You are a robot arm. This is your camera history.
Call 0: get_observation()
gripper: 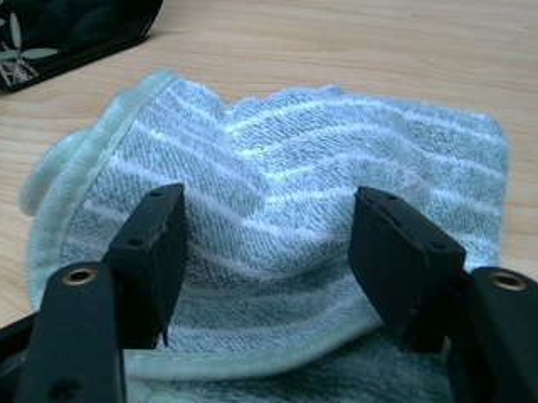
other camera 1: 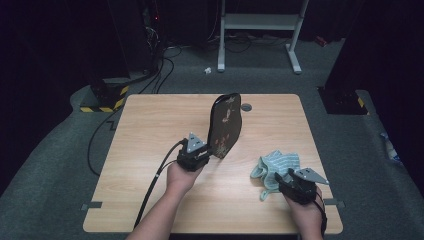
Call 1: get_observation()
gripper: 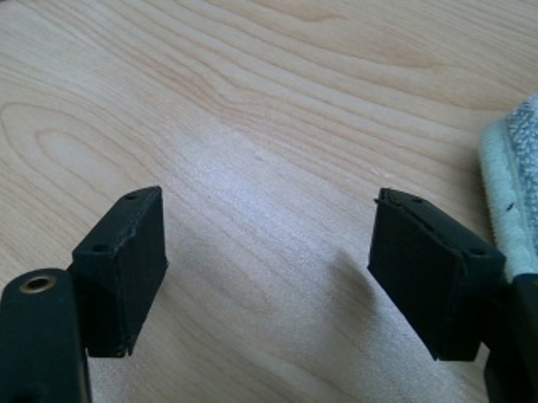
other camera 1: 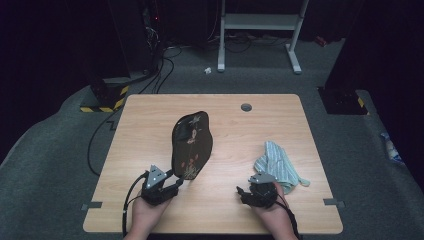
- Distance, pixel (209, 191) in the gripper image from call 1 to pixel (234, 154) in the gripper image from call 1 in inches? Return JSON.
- {"value_in": 0.7}
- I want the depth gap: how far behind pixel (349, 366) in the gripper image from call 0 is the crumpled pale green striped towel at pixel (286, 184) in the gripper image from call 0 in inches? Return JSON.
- {"value_in": 1.0}
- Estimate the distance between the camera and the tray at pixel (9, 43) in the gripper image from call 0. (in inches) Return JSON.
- {"value_in": 7.9}
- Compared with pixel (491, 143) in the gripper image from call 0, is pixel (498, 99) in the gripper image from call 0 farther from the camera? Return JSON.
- {"value": true}
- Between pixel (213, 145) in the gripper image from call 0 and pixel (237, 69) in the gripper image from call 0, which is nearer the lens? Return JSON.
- {"value": "pixel (213, 145) in the gripper image from call 0"}
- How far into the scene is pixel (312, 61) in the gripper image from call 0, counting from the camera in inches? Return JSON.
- {"value_in": 9.5}
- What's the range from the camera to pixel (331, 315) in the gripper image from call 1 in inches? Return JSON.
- {"value_in": 4.2}
